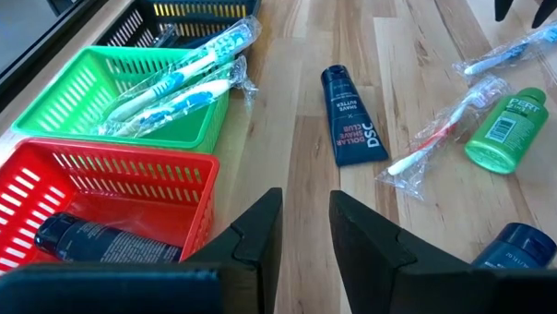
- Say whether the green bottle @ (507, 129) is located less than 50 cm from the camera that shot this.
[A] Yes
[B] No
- A
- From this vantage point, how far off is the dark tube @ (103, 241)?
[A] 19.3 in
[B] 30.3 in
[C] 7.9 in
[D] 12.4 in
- C
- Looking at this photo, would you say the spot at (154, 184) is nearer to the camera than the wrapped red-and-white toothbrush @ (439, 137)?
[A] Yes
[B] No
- A
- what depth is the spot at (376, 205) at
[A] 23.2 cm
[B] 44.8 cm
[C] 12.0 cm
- A
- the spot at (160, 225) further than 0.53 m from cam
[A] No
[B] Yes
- A
